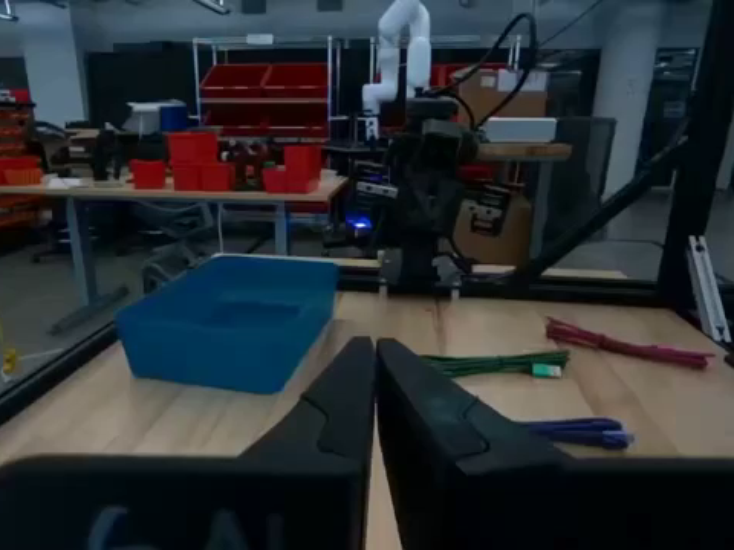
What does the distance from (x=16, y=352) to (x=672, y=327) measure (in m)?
2.82

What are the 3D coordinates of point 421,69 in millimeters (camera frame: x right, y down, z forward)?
(236, -908, 2209)

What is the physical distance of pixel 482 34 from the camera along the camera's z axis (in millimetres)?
4560

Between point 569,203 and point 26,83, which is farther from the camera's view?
point 26,83

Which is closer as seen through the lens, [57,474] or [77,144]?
[57,474]

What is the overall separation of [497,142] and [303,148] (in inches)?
35.74

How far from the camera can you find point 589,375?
53.6 centimetres

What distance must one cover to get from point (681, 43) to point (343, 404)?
219.65 inches

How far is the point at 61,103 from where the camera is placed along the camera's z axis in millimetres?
4801

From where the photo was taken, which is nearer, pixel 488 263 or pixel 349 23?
pixel 488 263

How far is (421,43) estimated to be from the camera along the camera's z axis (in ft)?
7.16

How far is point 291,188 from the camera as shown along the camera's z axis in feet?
7.66

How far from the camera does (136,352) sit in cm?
49.2

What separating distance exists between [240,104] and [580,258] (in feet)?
11.24

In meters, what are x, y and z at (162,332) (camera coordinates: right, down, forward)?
(-0.202, 0.057, 0.477)

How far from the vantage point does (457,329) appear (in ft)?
2.13

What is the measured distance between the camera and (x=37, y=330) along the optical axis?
267.7 centimetres
